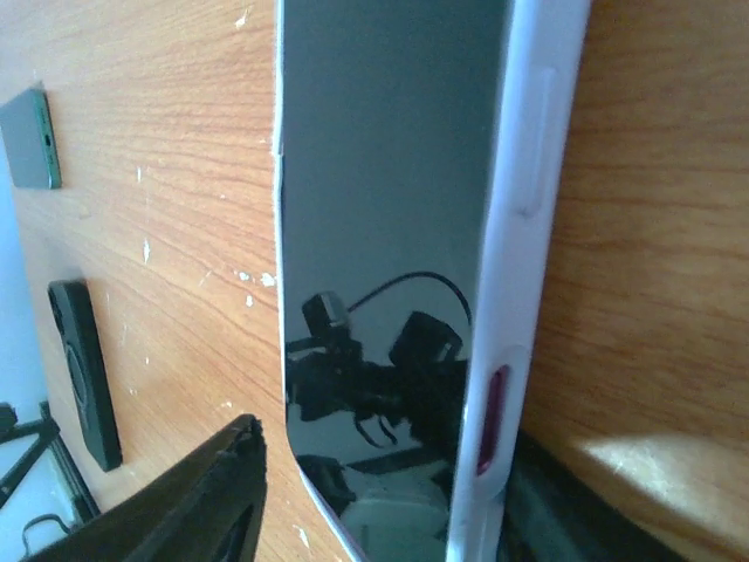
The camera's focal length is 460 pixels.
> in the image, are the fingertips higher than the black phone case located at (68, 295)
No.
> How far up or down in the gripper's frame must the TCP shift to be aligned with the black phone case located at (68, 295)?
Down by 9.0 cm.
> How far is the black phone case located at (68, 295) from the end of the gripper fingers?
Roughly 32.3 cm.
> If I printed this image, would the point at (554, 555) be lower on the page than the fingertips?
Yes.
